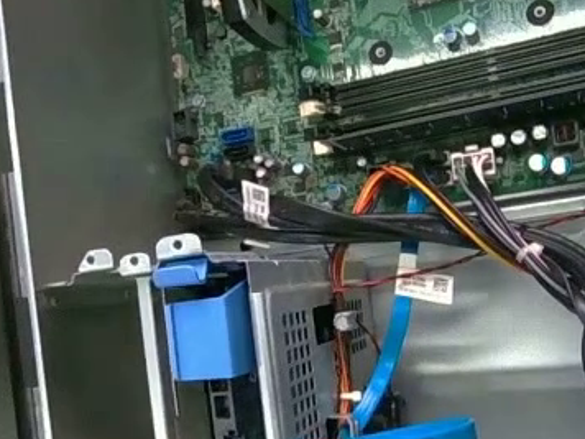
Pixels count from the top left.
The distance between the lens and the surface at (221, 278) is 223 mm.
The depth of the surface at (214, 155) is 369 mm.
The vector from the surface at (214, 155) to the surface at (237, 349) has a length of 179 mm.
The camera depth at the surface at (444, 56) is 328 mm.
Of the surface at (237, 349) and the surface at (436, 206), the shallower in depth is the surface at (237, 349).
The surface at (120, 309) has a depth from the camera of 309 mm.
The estimated depth of the surface at (529, 336) from the camera is 322 mm.
